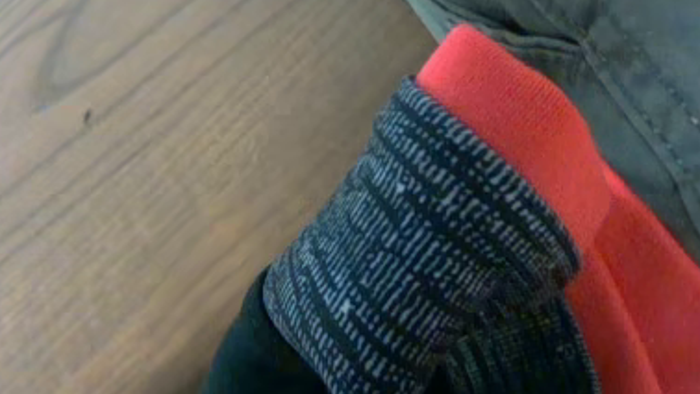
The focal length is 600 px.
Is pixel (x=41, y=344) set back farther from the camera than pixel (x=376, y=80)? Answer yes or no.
yes
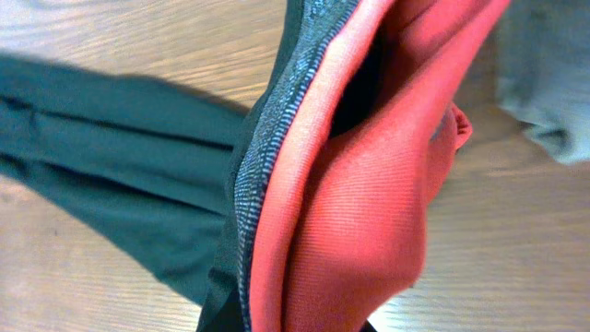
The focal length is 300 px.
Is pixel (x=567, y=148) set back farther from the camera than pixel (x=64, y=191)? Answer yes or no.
no
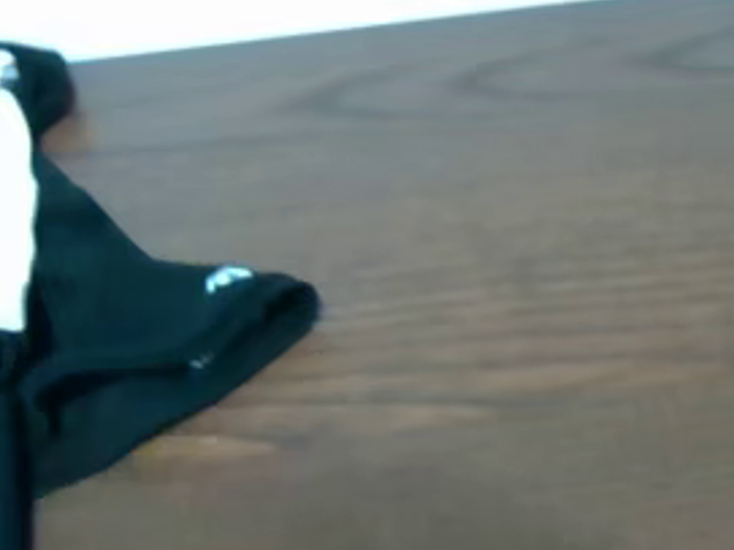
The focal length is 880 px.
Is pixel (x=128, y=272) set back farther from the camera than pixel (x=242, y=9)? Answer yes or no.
no
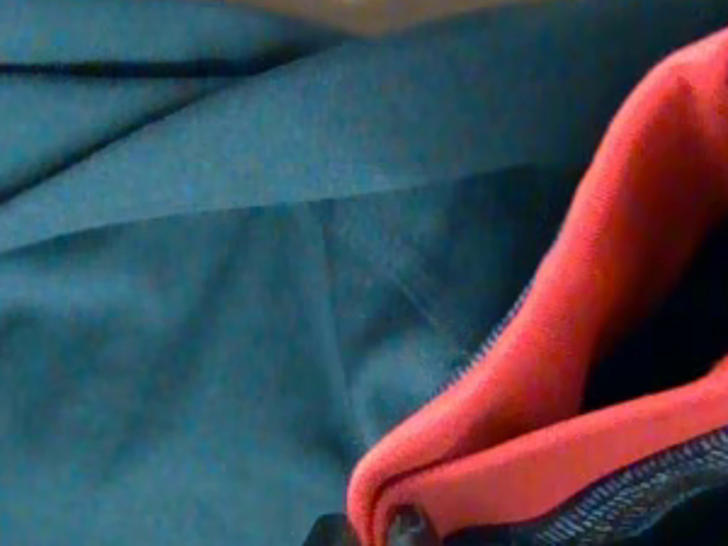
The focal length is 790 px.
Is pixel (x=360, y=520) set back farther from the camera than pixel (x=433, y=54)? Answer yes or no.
no
